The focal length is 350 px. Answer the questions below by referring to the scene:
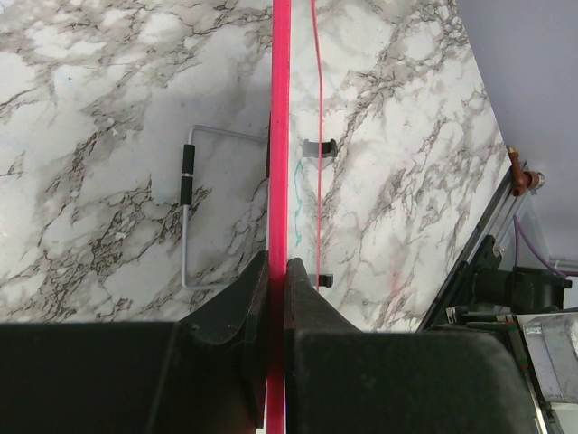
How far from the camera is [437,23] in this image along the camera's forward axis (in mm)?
565

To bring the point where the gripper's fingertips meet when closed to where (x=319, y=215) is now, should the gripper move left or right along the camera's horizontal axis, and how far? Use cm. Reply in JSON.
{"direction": "right", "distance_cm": 4.0}

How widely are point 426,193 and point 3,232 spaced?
0.52m

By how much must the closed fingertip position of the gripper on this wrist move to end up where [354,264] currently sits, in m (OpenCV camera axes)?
(0.089, 0.038, 0.314)

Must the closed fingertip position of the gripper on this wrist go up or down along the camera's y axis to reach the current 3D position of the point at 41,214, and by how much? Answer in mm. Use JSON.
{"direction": "up", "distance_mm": 24}

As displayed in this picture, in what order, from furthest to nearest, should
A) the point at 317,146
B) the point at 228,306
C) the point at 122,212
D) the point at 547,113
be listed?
the point at 547,113 > the point at 317,146 > the point at 122,212 > the point at 228,306

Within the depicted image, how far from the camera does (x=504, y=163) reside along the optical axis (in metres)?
0.71

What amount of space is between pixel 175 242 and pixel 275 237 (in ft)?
0.74

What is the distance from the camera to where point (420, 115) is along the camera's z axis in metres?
0.54

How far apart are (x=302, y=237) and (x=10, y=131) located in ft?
0.91

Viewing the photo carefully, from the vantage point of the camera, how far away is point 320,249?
1.404ft

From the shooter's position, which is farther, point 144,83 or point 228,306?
point 144,83

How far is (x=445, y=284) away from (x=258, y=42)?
0.47m

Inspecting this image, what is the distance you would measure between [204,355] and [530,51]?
771 millimetres

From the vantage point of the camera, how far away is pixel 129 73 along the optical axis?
0.30 metres

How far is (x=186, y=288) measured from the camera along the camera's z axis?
33.1 centimetres

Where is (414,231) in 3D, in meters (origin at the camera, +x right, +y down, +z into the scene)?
(0.187, 0.015, 0.538)

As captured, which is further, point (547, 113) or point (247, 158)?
point (547, 113)

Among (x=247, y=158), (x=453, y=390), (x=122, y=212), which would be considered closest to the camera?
(x=453, y=390)

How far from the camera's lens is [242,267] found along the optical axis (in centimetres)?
36.6

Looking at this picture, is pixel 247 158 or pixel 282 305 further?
pixel 247 158

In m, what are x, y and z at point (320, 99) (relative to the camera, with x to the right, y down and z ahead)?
(0.034, -0.146, 0.422)

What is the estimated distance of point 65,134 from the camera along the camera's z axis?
0.27m

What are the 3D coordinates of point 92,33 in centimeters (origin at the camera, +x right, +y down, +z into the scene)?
(-16.0, -15.0, 28.1)

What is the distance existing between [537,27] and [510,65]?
7.0cm

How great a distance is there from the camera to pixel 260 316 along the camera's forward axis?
0.08 meters

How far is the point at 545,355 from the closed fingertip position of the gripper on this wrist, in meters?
0.19
